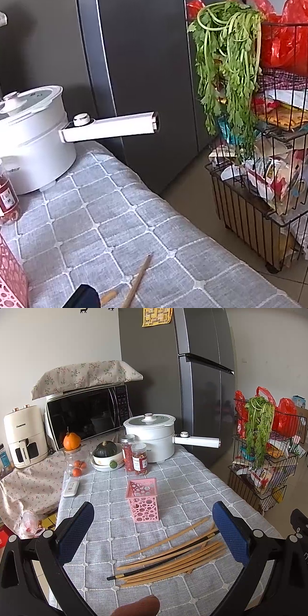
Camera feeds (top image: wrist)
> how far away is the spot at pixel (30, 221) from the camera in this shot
about 54.7 centimetres
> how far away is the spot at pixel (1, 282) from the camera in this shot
about 32.9 centimetres
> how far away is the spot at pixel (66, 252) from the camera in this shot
about 45.3 centimetres
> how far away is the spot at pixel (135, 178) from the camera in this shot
about 61.7 centimetres
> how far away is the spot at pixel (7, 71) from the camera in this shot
about 100.2 centimetres
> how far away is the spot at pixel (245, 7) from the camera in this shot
about 42.8 centimetres
